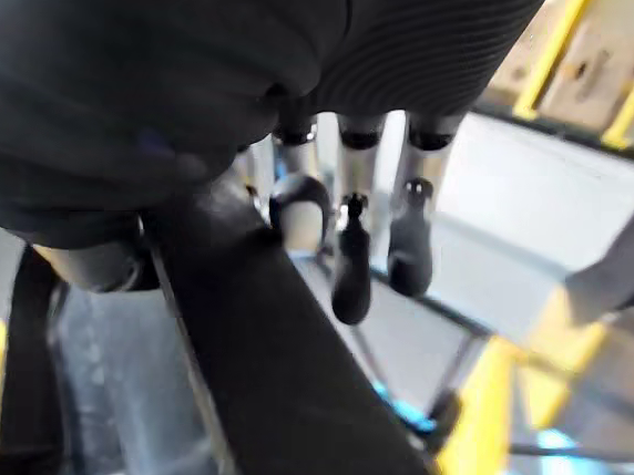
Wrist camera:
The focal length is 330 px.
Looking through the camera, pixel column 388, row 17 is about 6.8cm away.
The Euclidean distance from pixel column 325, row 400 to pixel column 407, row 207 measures 7.2cm.
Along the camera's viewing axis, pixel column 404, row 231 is 12.6cm out.
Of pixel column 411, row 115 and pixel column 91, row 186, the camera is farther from pixel column 411, row 115.
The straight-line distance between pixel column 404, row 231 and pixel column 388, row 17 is 7.4cm.
